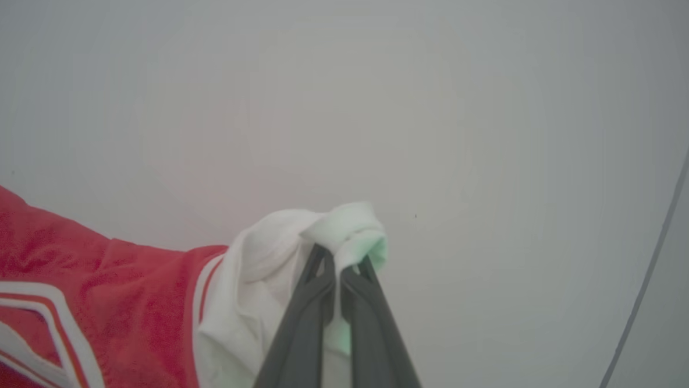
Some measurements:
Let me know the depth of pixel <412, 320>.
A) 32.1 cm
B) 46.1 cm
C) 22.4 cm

A

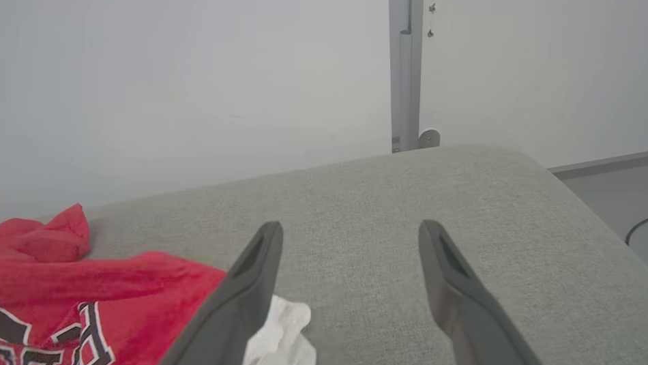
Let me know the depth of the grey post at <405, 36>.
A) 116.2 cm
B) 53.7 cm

B

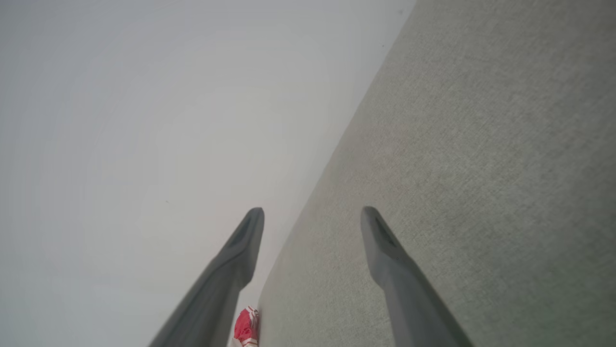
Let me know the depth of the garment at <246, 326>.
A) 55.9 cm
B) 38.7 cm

A

